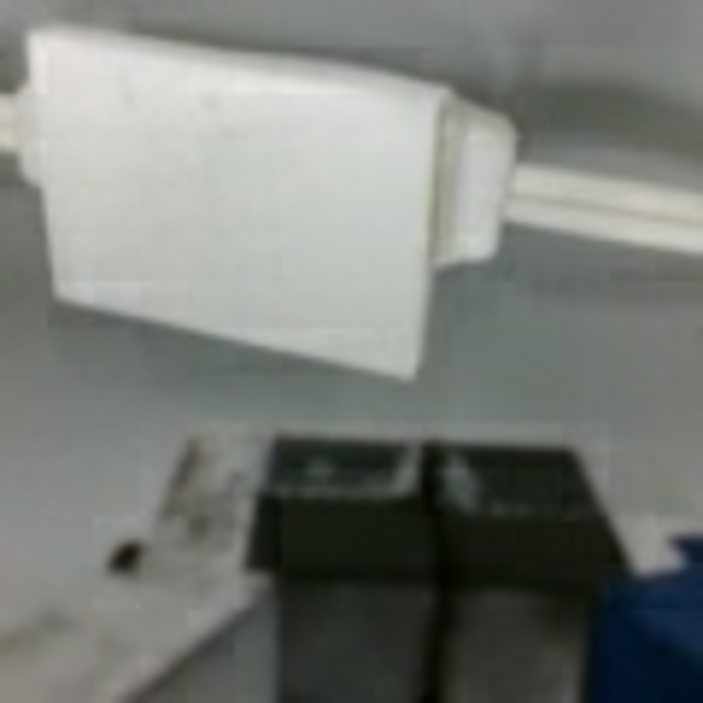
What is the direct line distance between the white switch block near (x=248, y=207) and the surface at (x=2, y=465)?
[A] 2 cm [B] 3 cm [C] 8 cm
C

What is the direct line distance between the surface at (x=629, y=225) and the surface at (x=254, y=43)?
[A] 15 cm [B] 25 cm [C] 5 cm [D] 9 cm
C

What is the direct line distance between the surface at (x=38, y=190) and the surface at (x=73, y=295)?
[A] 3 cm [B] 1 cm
A

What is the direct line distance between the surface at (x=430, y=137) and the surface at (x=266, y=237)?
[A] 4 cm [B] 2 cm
B

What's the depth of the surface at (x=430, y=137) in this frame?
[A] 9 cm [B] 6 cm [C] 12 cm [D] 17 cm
A

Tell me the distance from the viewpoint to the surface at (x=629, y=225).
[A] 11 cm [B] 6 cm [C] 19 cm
A

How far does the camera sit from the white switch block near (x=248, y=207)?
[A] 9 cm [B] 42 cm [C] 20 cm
A

